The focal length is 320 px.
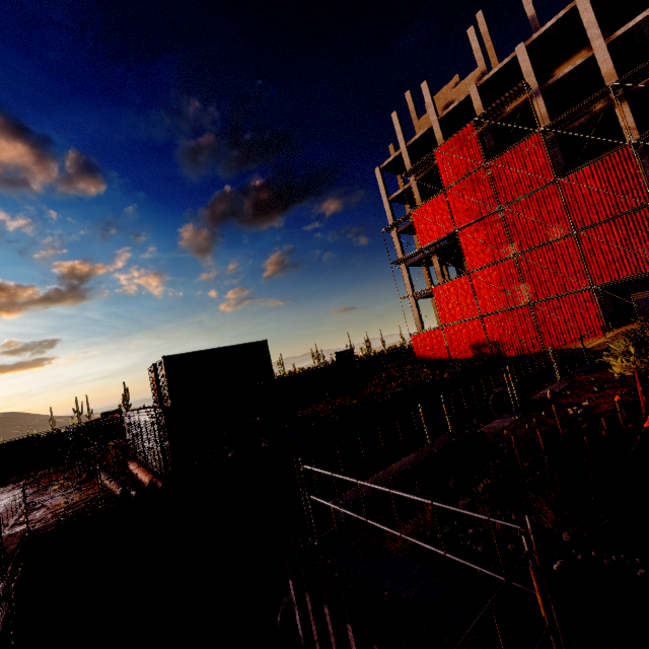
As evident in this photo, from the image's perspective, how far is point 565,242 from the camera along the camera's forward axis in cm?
2498

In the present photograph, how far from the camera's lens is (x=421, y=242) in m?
32.3

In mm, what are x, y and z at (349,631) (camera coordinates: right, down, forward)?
(317, 3910, 4137)

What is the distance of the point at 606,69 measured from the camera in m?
21.9

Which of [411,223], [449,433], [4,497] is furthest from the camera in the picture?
[411,223]

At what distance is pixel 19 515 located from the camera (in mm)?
11891

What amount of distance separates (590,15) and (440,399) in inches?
1108

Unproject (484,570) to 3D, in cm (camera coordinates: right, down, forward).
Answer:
(144, 221, 292)

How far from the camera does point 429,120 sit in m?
36.8

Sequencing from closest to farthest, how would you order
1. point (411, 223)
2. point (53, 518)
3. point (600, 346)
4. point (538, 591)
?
point (538, 591)
point (53, 518)
point (600, 346)
point (411, 223)

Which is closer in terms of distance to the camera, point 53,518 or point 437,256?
point 53,518

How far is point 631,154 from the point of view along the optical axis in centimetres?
2005

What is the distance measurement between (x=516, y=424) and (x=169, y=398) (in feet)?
51.0

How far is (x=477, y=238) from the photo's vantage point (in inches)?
1102

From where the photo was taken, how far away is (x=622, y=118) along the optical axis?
2016cm

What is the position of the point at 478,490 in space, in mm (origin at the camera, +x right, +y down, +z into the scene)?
(2859, 3086, 6039)

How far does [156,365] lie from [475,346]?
25502mm

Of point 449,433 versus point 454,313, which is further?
point 454,313

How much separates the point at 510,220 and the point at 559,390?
810 inches

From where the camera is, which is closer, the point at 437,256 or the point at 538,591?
the point at 538,591

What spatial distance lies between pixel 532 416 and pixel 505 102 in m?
27.5

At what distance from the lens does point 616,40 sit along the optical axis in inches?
859

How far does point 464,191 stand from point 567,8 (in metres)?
13.2
